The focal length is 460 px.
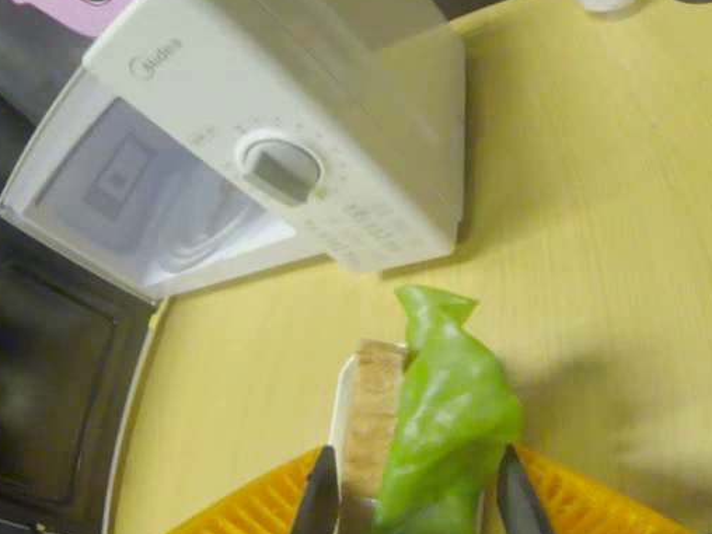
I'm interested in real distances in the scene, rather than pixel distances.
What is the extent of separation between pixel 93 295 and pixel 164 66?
1.214 ft

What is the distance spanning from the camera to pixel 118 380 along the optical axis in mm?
447

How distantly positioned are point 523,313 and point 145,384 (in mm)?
432

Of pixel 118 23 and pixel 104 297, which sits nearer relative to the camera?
pixel 118 23

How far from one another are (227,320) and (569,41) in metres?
0.42

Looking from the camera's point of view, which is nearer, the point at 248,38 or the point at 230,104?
the point at 248,38

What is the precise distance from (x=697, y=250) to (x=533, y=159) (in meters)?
0.13

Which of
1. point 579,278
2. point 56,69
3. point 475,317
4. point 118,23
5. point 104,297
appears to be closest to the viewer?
point 118,23

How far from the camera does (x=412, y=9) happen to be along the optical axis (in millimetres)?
315

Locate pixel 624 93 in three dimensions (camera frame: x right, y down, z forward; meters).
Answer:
(0.178, -0.136, 0.244)

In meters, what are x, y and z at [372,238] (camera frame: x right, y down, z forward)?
(0.009, -0.018, 0.261)

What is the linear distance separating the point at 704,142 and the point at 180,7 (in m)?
0.27

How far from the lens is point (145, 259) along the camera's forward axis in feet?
1.61

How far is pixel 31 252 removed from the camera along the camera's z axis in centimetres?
39.3

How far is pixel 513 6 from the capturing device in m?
0.40

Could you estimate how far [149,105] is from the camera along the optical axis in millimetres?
189

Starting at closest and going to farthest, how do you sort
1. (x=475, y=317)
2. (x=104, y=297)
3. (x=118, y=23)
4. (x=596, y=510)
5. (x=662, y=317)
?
(x=596, y=510) → (x=118, y=23) → (x=662, y=317) → (x=475, y=317) → (x=104, y=297)

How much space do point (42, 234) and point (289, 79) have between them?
0.39 meters

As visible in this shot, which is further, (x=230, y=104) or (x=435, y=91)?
(x=435, y=91)

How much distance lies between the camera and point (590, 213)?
0.22 meters

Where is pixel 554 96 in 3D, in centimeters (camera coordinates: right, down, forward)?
(14.3, -14.5, 28.7)

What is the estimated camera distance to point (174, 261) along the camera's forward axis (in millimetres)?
463

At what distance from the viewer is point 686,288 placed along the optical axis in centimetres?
16.4
